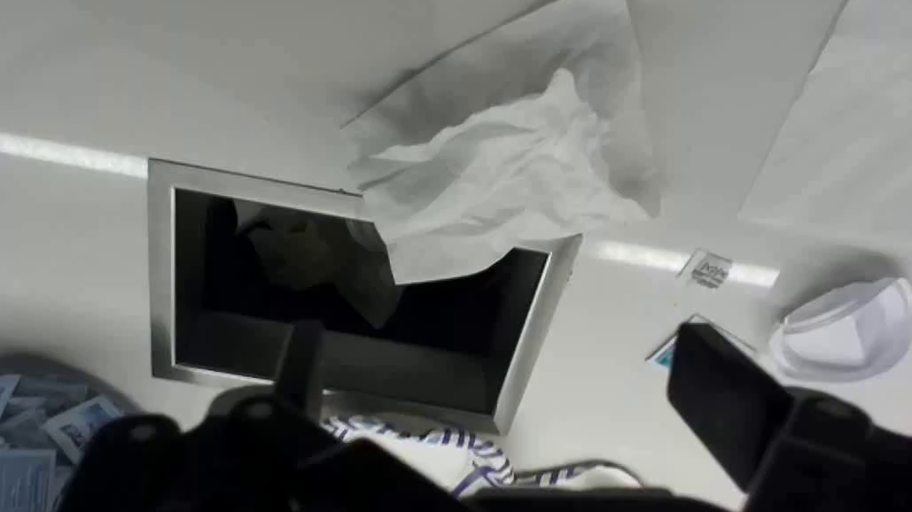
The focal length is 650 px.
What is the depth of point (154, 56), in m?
0.389
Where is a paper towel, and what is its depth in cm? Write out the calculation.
Position in the image: (508, 160)
Edges: (358, 184), (639, 94)
Size in pixels = √((639 - 358)² + (184 - 94)²) = 295 px
Physical size ≈ 17.5 cm
Depth = focal length × physical size / size in pixels = 650 × 17.5 / 295 = 38.6 cm
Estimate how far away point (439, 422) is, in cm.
50.5
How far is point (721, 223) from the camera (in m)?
0.415
